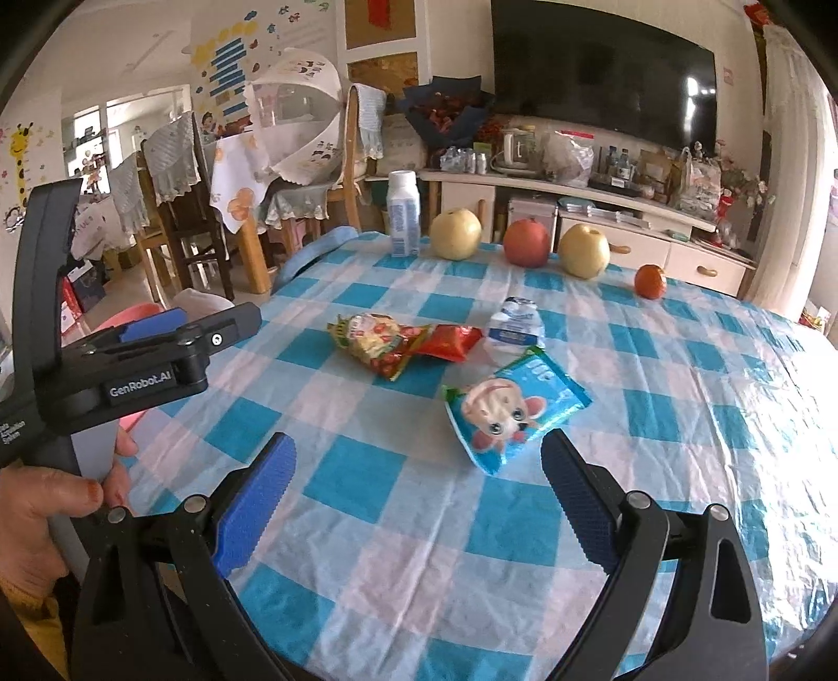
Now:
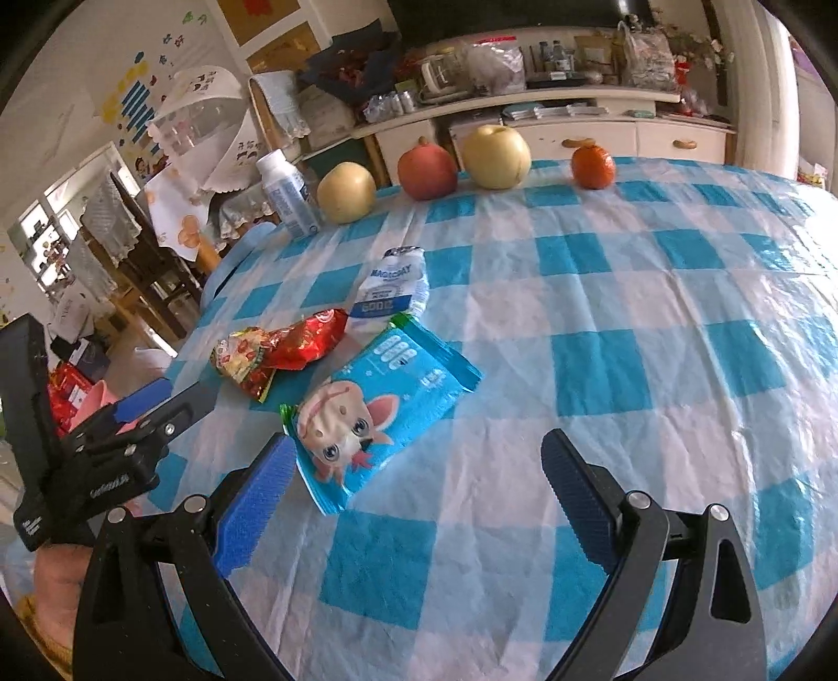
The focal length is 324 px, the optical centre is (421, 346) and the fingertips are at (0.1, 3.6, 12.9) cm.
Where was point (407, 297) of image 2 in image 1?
[535, 336]
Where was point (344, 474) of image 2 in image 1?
[505, 445]
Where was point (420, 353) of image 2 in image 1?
[555, 375]
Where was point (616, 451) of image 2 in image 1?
[664, 463]
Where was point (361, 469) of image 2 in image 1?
[518, 443]
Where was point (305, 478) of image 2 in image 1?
[465, 446]
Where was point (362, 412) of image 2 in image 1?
[520, 404]
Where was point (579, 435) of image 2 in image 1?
[643, 449]
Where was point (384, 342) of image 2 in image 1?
[531, 361]
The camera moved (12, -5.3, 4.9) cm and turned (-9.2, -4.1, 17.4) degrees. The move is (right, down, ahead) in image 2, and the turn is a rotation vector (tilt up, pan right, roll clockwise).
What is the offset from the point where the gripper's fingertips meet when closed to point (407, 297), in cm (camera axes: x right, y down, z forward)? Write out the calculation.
Match in image 1: (535, 336)
Lens distortion: small
Without the rotation = (535, 336) rotated by (9.2, 4.1, -17.4) degrees = (548, 243)
Disparity in x = 548 - 407 = 141 px
Pixels from centre = 548 - 421 = 127 px
Depth = (focal length × move right - pixels from centre × move ahead) / disparity = (324 × 12 - 127 × 4.9) / 141 = (3888 - 622.3) / 141 = 3265.7 / 141 = 23.2 cm
Right of the camera = (x - centre x) × depth / focal length = (407 - 421) × 23.2 / 324 = -1.0 cm
Down from the camera = (y - centre y) × depth / focal length = (297 - 346) × 23.2 / 324 = -3.5 cm
Offset = (right, down, depth) - fingertips = (-1.0, -3.5, 23.2) - (0.1, 3.6, 12.9) = (-1.1, -7.1, 10.3) cm
Between the fingers? no
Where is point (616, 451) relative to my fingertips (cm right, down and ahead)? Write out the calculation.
Match in image 1: (664, 463)
Lens distortion: noticeable, but triangulation still works here
Without the rotation = (664, 463) rotated by (9.2, 4.1, -17.4) degrees = (712, 330)
Disparity in y = 330 - 451 = -121 px
Pixels from centre = 330 - 346 = -16 px
Depth = (focal length × move down - pixels from centre × move ahead) / disparity = (324 × (-5.3) - (-16) × 4.9) / (-121) = (-1717.2 - (-78.4)) / (-121) = -1638.8 / (-121) = 13.5 cm
Right of the camera ≈ 9.8 cm
Down from the camera ≈ 5.3 cm
Offset = (right, down, depth) - fingertips = (9.8, 5.3, 13.5) - (0.1, 3.6, 12.9) = (9.7, 1.7, 0.6) cm
Between the fingers? no
